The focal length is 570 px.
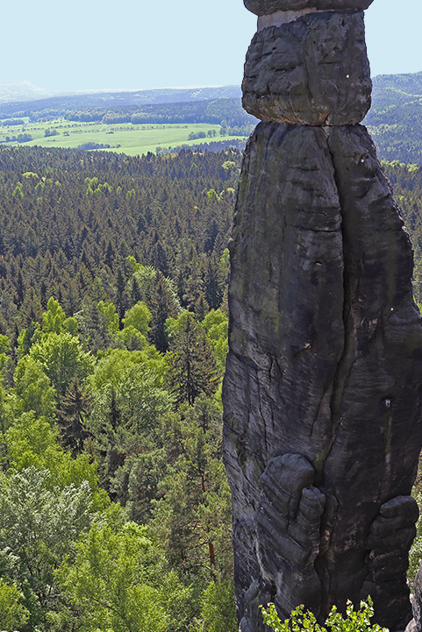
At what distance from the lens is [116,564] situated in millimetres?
26044

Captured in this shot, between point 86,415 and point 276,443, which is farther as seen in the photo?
point 86,415

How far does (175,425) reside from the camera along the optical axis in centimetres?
4442

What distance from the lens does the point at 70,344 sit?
64681mm

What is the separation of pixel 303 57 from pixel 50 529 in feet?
93.6

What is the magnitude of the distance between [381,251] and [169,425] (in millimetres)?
31264

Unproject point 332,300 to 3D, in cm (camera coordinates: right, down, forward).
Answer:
(378, -48, 1750)

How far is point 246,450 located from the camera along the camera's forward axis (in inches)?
855

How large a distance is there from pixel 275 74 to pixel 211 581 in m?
26.2

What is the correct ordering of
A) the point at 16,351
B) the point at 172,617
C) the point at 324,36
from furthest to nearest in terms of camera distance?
the point at 16,351, the point at 172,617, the point at 324,36

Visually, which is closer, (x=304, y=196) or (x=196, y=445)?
(x=304, y=196)

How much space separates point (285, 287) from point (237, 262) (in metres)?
2.96

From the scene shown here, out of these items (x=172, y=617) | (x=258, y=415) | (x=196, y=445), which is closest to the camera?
(x=258, y=415)

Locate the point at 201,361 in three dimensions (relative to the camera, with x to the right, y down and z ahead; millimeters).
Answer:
(-966, 4624, 56955)

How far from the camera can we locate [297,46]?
57.4 feet

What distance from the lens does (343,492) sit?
17.9 m

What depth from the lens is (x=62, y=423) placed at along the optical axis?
5577 centimetres

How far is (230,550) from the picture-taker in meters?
30.0

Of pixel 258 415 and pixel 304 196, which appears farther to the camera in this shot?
pixel 258 415

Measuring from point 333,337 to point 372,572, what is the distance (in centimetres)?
825

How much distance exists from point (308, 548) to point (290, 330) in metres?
7.05

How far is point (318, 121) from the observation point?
17634 mm

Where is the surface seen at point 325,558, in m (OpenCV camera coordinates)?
(3.81, 8.06, 18.62)
